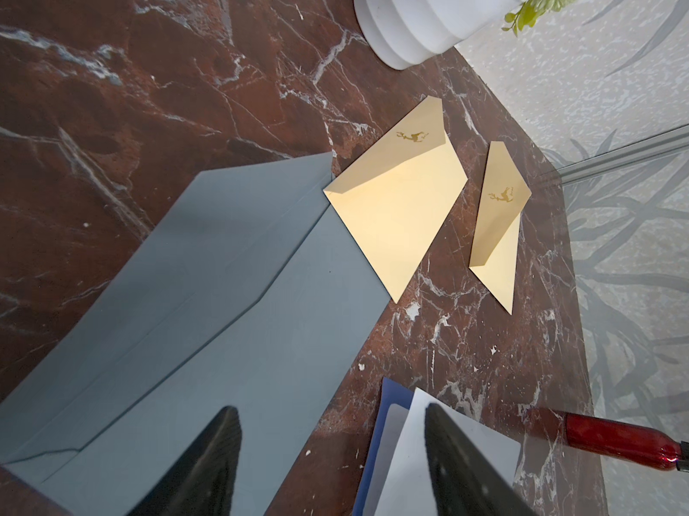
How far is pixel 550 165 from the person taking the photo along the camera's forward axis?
0.668 metres

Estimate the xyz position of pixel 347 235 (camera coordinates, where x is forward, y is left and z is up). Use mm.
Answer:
(230, -1, 16)

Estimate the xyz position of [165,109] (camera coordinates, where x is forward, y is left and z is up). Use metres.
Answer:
(0.157, 0.100, 0.078)

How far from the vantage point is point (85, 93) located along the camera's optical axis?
134 mm

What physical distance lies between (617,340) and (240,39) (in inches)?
32.45

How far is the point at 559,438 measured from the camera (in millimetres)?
450

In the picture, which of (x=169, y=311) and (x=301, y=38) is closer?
(x=169, y=311)

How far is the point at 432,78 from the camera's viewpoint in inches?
14.46

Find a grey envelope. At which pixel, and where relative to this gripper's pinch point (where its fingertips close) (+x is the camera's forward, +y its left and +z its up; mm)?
[212, 313], offset (61, 69, 21)

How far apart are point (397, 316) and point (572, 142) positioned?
67.5 centimetres

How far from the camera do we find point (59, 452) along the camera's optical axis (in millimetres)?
111

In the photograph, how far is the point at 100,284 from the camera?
0.418 ft

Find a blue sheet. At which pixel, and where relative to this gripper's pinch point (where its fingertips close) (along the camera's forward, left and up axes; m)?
(387, 401), offset (0.135, -0.037, -0.056)

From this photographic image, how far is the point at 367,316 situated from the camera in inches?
9.13

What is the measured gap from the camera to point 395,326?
25.3 cm

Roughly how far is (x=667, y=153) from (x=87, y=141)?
0.940 m

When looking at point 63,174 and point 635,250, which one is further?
point 635,250

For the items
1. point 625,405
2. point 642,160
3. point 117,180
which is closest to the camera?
point 117,180

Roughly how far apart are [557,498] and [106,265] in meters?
0.575

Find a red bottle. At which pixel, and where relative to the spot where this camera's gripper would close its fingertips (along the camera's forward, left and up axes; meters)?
[619, 440], offset (0.333, -0.393, -0.193)
